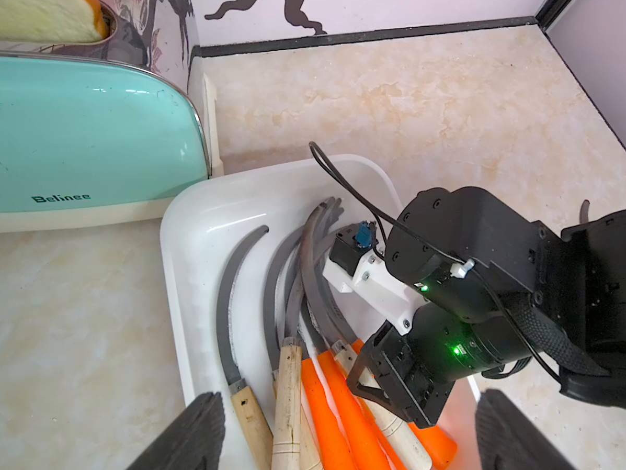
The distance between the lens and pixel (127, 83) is 25.6 centimetres.
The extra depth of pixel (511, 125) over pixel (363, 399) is 22.0 centimetres.
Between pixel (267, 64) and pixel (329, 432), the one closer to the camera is pixel (329, 432).
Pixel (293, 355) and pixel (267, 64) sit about 38.9 centimetres from each other.
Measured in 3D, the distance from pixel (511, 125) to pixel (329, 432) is 53.3 centimetres.
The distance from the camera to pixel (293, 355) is 34.9 centimetres.
